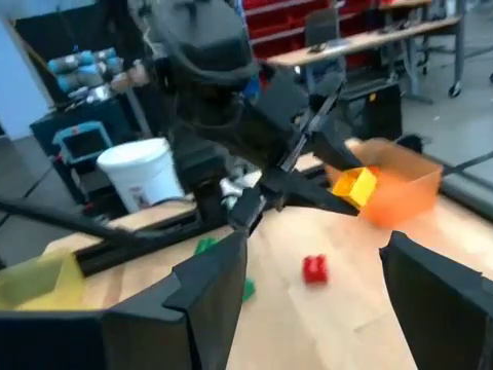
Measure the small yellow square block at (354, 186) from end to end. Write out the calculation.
True span ≈ 3.6 cm
Opposite edges: (346, 200), (366, 167)
Span in the image = √((366 − 346)² + (200 − 167)²) = 39 px
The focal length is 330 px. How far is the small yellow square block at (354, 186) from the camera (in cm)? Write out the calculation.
Distance = focal length × true span ÷ span in the image = 330 × 3.6 ÷ 39 = 30.5 cm
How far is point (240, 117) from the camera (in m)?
0.303
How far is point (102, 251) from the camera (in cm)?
59.9
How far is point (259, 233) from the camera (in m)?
0.577
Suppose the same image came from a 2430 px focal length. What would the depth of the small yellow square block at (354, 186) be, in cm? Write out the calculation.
Distance = focal length × true span ÷ span in the image = 2430 × 3.6 ÷ 39 = 224.3 cm
